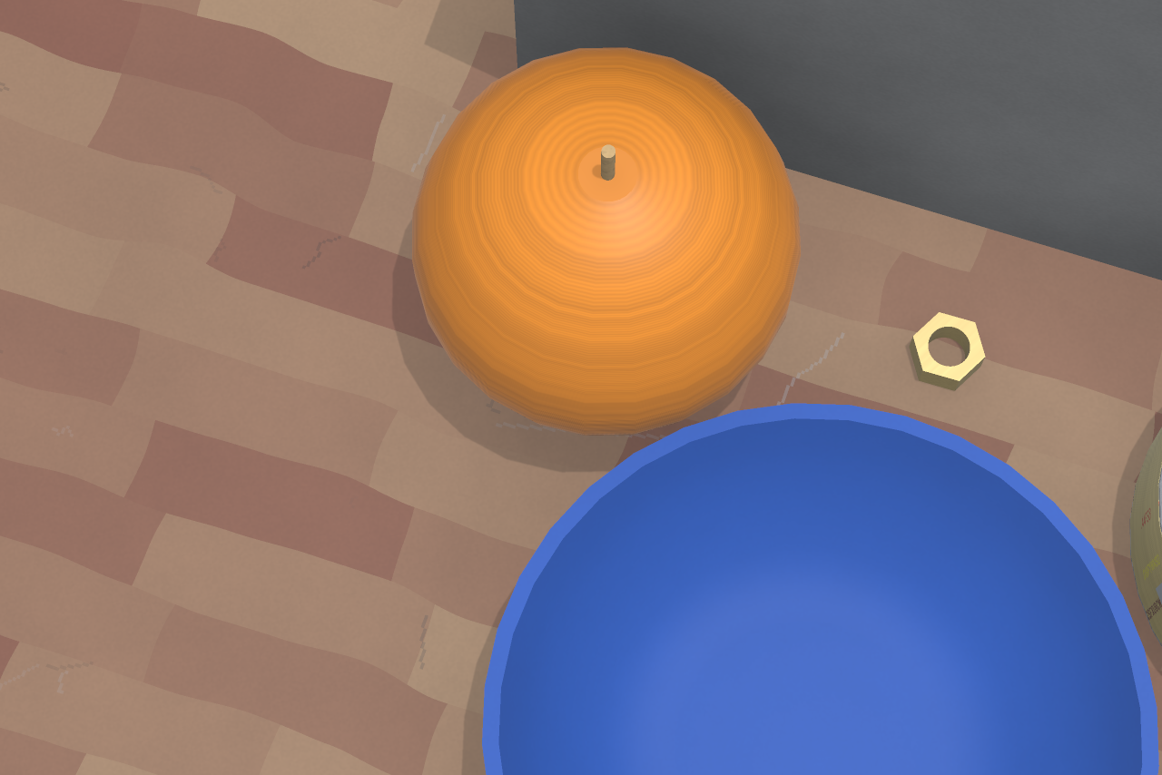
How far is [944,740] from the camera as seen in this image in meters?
0.482

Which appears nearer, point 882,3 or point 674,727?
point 882,3

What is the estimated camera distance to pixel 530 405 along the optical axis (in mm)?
466

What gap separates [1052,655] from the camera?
0.475 m

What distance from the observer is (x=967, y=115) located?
1.552 feet

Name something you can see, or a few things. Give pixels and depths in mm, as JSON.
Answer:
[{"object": "nut", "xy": [954, 332], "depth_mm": 507}]

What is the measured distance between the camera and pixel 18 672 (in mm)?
490

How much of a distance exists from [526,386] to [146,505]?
3.47 inches

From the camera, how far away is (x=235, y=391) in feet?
1.665

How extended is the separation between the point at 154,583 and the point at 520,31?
0.426 ft

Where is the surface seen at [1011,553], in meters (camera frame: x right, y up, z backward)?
(0.081, -0.031, -0.477)

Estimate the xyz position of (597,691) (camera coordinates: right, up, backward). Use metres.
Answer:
(0.003, -0.057, -0.479)

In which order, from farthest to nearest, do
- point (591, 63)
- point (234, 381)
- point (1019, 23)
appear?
point (234, 381)
point (591, 63)
point (1019, 23)

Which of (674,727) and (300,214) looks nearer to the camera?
(674,727)

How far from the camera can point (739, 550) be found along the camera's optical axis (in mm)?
489

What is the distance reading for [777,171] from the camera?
468mm

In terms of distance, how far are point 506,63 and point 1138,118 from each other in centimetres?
14.0

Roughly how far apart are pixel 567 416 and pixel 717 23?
0.078m
